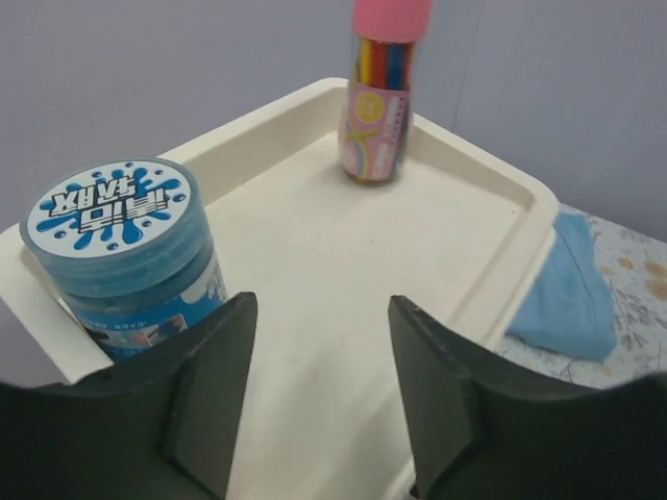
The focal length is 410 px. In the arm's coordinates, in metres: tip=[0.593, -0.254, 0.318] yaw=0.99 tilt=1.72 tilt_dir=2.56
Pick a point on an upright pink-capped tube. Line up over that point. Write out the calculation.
Upright pink-capped tube: at (380, 104)
Where the gripper would land: (322, 375)
Gap right in the image ~ 0.033 m
Gap up in the image ~ 0.141 m
Image right, in the arm's axes = (cos(yaw), sin(yaw)) = (cos(0.99), sin(0.99)) = (0.549, 0.836)
Image up, in the arm's axes = (-sin(yaw), cos(yaw)) = (-0.836, 0.549)
Move = gap right * image right + gap up * image up = 0.033 * (0.549, 0.836) + 0.141 * (-0.836, 0.549) = (-0.100, 0.105) m
New position = tip + move = (0.593, -0.254) + (-0.100, 0.105) = (0.493, -0.149) m
Length of the move = sqrt((-0.100)**2 + 0.105**2) = 0.145 m
Lined up before the move (within 0.02 m)? 0.145 >= 0.02, so no
